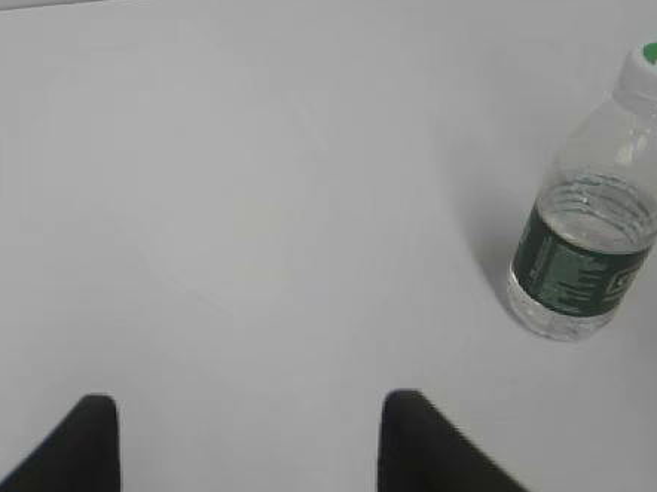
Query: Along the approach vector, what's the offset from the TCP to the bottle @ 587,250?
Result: 23.1 cm.
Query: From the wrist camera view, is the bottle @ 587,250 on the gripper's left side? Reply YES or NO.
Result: NO.
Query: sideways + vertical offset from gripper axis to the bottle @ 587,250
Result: 16.6 cm to the right, then 5.8 cm down.
